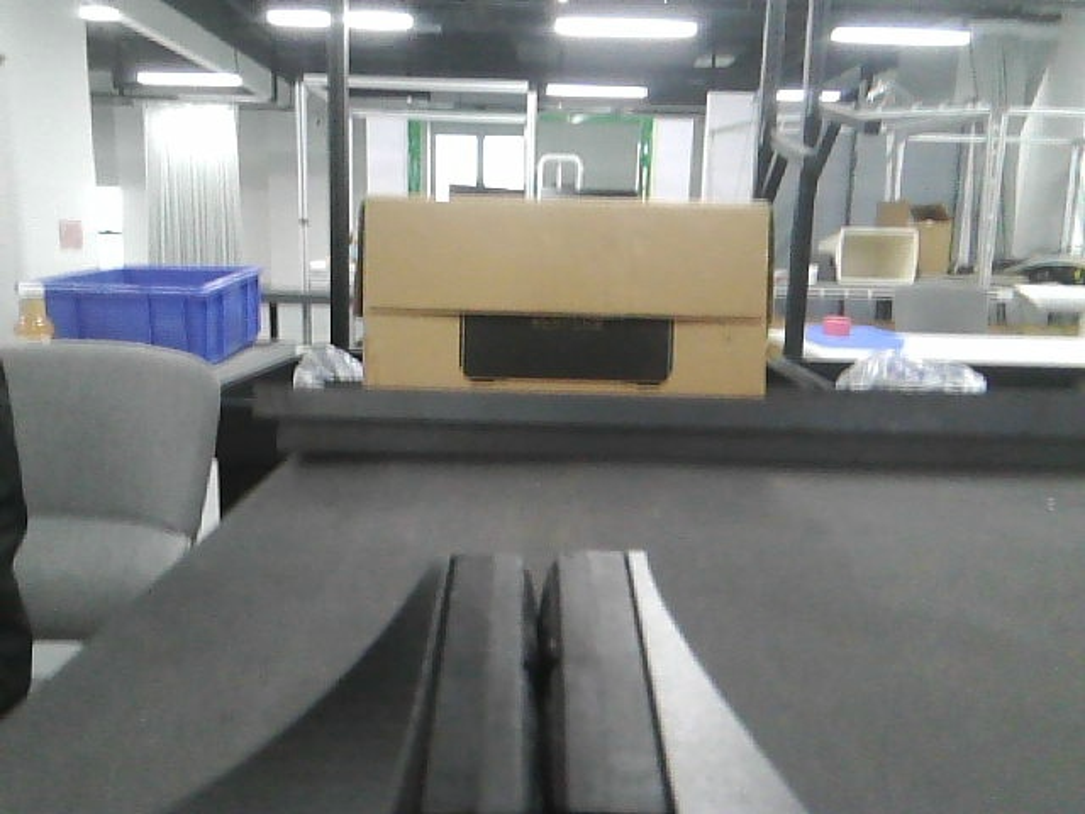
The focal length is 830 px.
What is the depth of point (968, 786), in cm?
39.7
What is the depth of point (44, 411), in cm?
113.4
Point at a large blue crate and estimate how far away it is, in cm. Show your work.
Pixel: (197, 309)
Endpoints: (50, 314), (258, 314)
Size in pixels = 258 - 50 = 208 px
Actual size: about 34.2 cm
Depth = focal length * actual size / size in pixels = 830 * 34.2 / 208 = 136.5 cm
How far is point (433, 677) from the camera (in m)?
0.09
